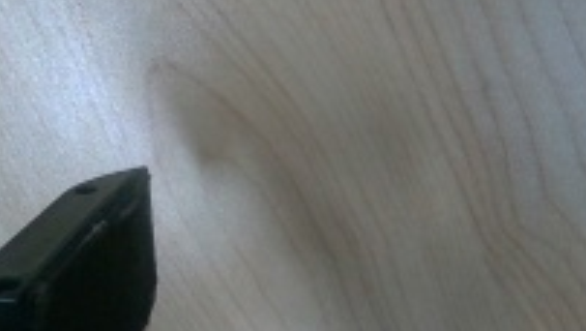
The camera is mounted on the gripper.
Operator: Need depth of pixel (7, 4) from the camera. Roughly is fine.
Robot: 5 inches
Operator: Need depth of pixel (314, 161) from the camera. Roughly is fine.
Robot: 5 inches
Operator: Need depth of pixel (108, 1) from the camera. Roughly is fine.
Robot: 5 inches
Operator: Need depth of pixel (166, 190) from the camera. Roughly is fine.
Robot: 5 inches
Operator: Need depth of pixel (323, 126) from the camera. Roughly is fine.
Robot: 5 inches
